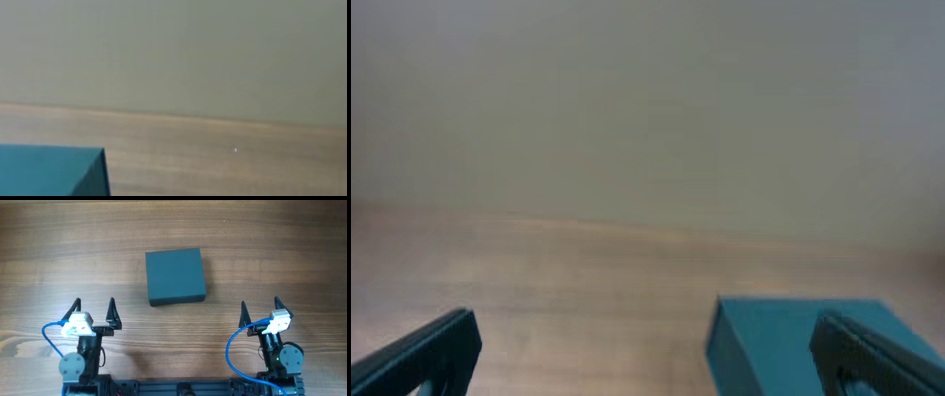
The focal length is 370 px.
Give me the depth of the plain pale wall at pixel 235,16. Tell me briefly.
The plain pale wall at pixel 235,16 sits about 0.569m away.
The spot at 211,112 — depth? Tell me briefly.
Depth: 0.637m.
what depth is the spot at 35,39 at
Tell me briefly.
The camera is 0.683m from the spot at 35,39.
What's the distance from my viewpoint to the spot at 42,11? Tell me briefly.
About 0.660m from the camera.
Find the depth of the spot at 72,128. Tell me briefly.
Roughly 0.623m from the viewpoint.
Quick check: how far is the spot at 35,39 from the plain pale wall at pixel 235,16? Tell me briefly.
My estimate is 0.349m.
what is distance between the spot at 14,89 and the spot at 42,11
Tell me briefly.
Roughly 0.167m in a straight line.
